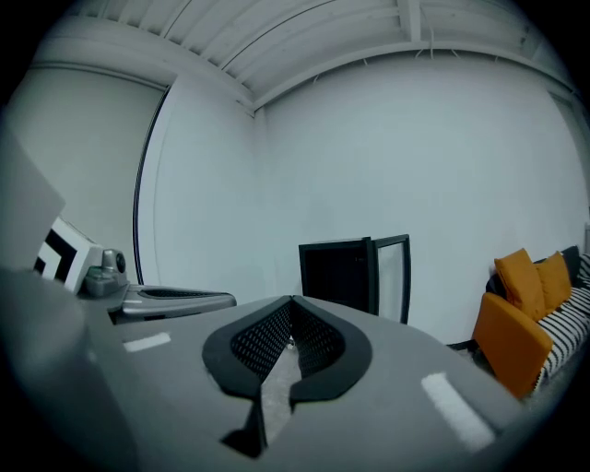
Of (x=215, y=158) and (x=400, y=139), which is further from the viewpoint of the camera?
(x=215, y=158)

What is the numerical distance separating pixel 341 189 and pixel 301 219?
1.367 ft

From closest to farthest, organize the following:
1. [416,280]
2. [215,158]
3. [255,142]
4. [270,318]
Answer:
[270,318]
[416,280]
[215,158]
[255,142]

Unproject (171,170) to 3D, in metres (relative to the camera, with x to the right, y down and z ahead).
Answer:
(-0.884, -0.452, 0.754)

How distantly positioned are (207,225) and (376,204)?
49.97 inches

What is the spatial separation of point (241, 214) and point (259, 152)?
744mm

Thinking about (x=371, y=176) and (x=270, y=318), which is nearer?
(x=270, y=318)

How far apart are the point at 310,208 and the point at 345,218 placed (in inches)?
12.00

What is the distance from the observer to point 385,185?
87.2 cm

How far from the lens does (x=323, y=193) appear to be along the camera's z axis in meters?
1.108

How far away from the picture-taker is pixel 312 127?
1.128 metres

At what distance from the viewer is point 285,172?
50.21 inches

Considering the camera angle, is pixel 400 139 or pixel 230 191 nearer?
pixel 400 139

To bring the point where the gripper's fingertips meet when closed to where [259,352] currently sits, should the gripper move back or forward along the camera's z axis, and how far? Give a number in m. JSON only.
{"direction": "back", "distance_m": 0.039}

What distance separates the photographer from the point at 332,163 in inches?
41.62

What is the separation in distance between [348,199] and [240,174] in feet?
3.309

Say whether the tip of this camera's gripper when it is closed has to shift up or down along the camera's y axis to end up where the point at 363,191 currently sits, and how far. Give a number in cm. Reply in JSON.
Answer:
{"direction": "up", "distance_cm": 36.4}

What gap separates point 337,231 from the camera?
3.474 feet

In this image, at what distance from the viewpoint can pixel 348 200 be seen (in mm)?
1014

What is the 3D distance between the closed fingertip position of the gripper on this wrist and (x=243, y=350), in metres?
0.054

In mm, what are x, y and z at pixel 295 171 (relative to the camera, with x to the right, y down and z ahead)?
(3, -574, 1223)

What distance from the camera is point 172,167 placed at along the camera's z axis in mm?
757

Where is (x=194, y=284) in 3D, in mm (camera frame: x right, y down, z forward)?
(-718, 366, 829)

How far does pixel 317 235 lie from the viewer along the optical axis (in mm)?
1141

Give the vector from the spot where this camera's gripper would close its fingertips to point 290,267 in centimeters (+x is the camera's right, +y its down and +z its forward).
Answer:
(-3.3, 27.1, 116.2)

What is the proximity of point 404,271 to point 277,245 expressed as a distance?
3.432ft

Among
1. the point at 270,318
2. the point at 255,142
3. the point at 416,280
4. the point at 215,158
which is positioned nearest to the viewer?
the point at 270,318
